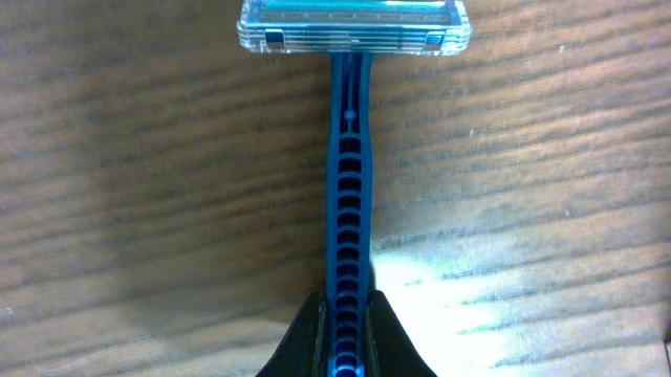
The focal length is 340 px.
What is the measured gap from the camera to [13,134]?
83mm

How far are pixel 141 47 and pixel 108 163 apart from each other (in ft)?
0.10

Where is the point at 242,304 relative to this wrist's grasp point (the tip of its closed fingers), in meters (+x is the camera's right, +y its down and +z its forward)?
(-0.027, 0.000, 0.003)

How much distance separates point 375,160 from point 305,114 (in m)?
0.02

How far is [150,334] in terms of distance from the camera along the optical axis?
3.87 inches

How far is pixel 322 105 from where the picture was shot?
0.287ft

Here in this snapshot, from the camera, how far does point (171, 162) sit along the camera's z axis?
0.288ft

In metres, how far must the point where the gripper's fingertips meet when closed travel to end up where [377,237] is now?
0.02

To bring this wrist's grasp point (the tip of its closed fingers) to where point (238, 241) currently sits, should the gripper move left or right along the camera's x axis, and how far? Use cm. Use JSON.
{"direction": "left", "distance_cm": 2.6}

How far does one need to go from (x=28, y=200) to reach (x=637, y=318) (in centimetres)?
18.3

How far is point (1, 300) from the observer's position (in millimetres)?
93

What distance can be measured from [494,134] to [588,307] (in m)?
0.07

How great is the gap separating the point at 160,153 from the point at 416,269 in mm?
77

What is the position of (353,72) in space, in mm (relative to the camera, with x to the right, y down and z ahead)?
(4, -27, 80)

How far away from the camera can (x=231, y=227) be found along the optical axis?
93 mm

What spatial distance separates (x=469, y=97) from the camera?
89 millimetres

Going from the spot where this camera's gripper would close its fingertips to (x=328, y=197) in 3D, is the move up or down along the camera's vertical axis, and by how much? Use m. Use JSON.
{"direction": "up", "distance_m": 0.032}

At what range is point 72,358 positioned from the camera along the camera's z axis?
98 mm

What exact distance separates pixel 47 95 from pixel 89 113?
0.033 feet

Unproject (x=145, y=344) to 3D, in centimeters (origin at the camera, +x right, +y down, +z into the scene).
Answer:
(-5.7, 4.6, 9.9)

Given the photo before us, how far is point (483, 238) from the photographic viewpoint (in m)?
0.10

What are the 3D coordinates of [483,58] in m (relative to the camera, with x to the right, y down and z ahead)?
(0.038, -0.034, 0.087)
